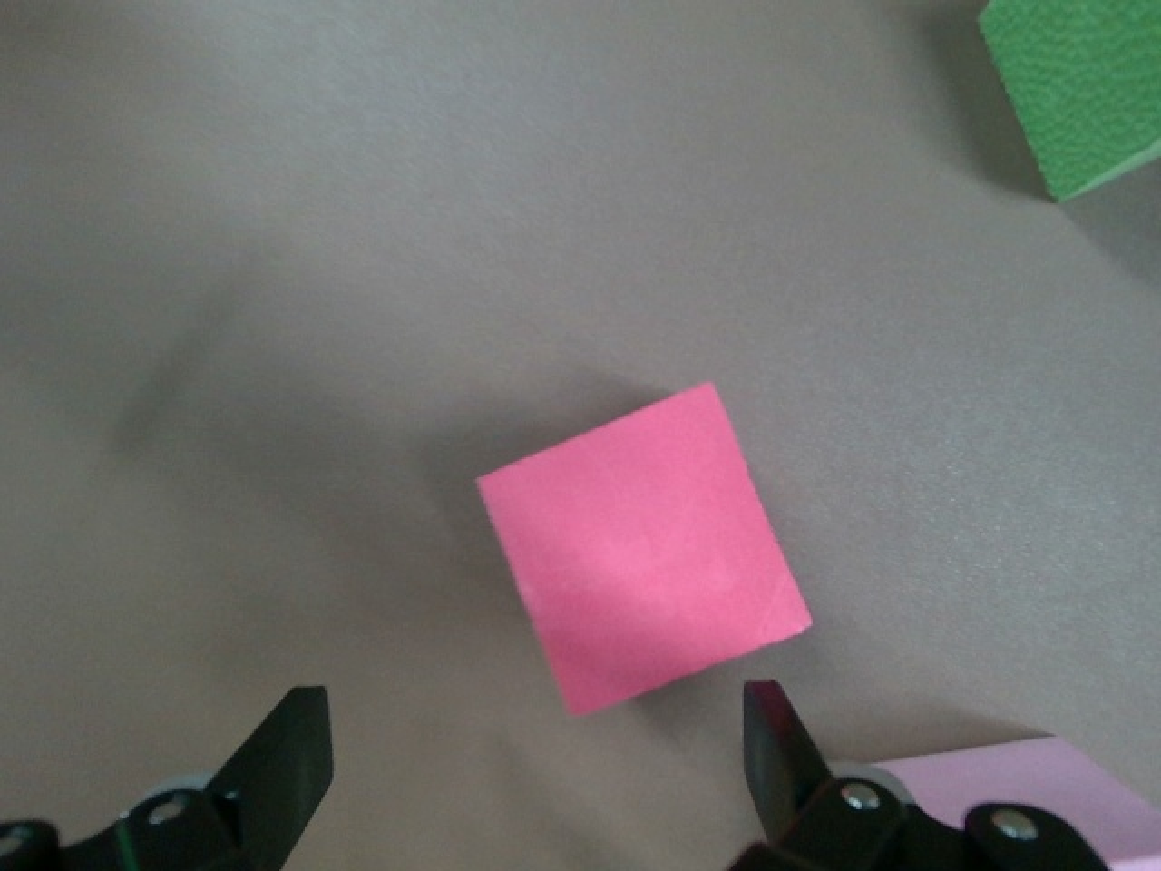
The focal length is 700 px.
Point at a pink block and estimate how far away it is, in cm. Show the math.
Position in the image: (650, 570)
Opposite edges: (594, 430), (692, 672)
Apparent size = √((692 − 594)² + (672 − 430)²) = 261 px
Real size ≈ 5.6 cm
Depth = focal length × real size / apparent size = 700 × 5.6 / 261 = 15.0 cm
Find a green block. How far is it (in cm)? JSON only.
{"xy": [1078, 62], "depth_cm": 17.4}
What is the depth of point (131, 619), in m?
0.235
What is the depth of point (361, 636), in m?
0.226
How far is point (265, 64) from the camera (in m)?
0.235
